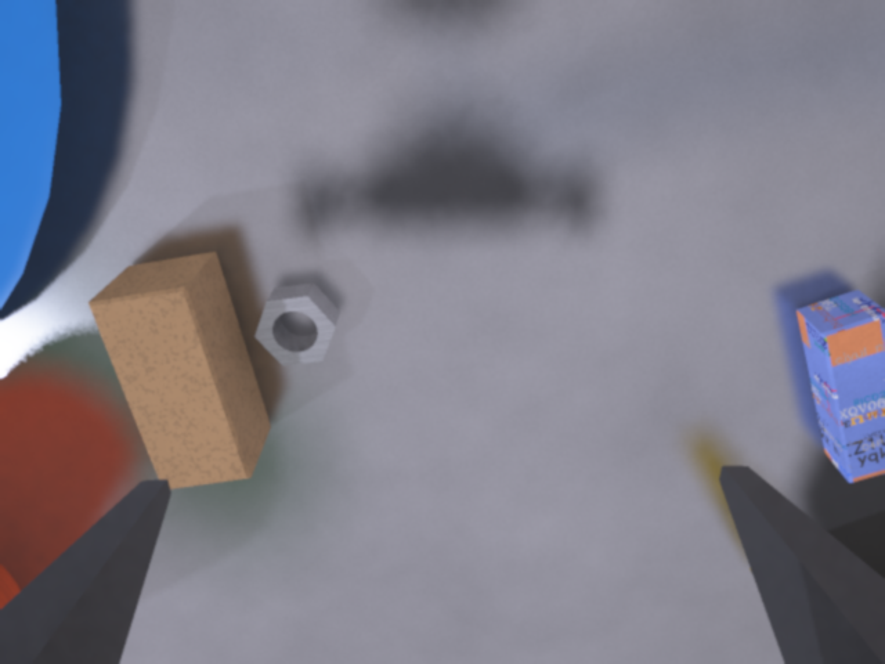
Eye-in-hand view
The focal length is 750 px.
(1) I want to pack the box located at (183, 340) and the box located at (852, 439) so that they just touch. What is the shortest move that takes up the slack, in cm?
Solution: around 15 cm
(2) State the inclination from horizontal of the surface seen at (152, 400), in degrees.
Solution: around 0 degrees
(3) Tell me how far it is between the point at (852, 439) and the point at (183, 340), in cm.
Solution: around 18 cm
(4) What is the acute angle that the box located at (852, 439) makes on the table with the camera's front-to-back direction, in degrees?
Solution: around 22 degrees
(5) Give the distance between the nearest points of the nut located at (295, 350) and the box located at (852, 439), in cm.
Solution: around 13 cm
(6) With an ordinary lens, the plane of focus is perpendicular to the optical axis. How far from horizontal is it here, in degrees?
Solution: around 25 degrees
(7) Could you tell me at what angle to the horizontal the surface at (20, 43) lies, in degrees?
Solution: around 21 degrees
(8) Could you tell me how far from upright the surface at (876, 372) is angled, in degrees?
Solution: around 90 degrees
